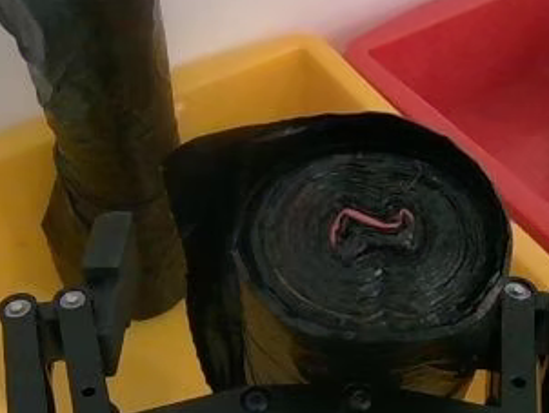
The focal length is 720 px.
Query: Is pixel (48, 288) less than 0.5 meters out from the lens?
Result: yes
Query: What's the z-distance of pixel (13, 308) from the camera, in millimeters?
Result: 146
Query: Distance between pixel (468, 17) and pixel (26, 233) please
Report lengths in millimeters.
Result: 225
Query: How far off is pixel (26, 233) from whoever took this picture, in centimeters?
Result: 29.5
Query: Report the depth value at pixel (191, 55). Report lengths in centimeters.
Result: 30.0
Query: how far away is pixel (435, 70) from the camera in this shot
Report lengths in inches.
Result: 13.8
